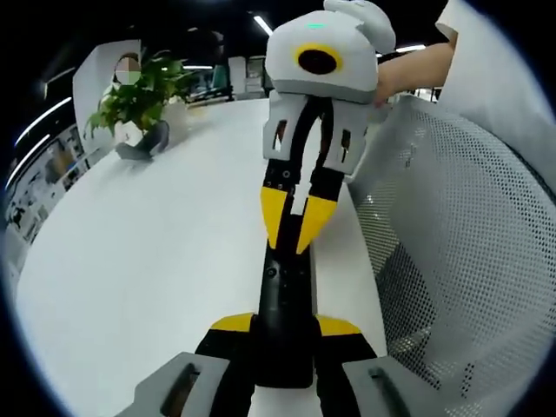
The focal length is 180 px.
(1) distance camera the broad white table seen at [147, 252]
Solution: 163 mm
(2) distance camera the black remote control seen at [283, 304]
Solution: 109 mm
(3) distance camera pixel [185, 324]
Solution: 114 mm
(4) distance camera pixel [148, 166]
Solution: 333 mm
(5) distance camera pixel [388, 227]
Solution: 189 mm
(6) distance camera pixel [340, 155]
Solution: 121 mm
